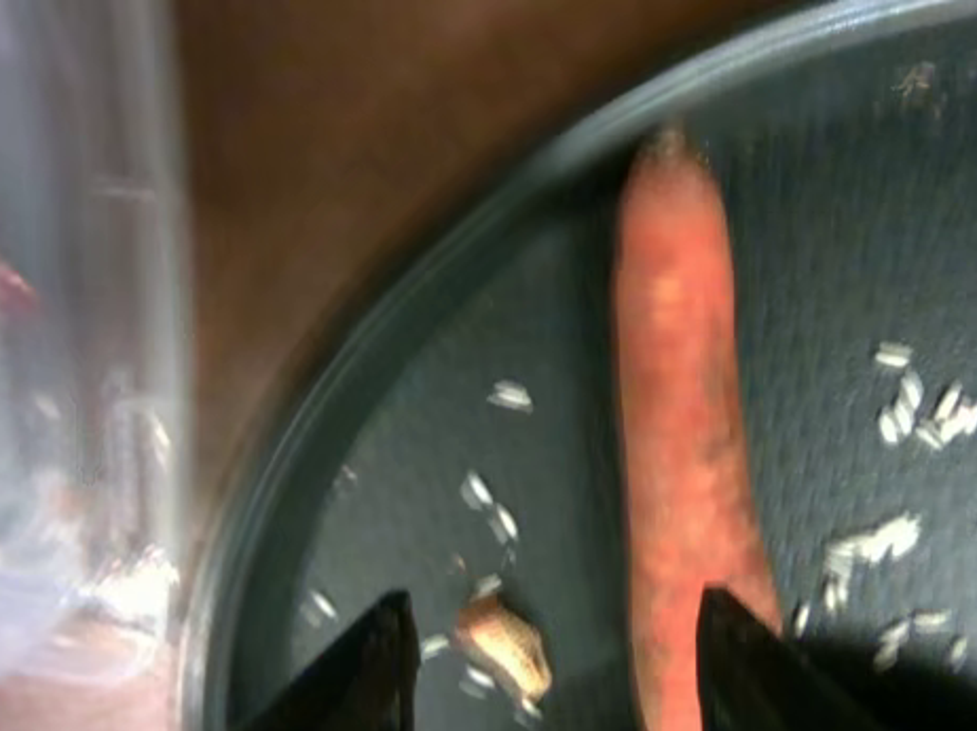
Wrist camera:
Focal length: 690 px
- hand move to the round black tray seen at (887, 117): right: 6 centimeters, then up: 6 centimeters, then forward: 6 centimeters
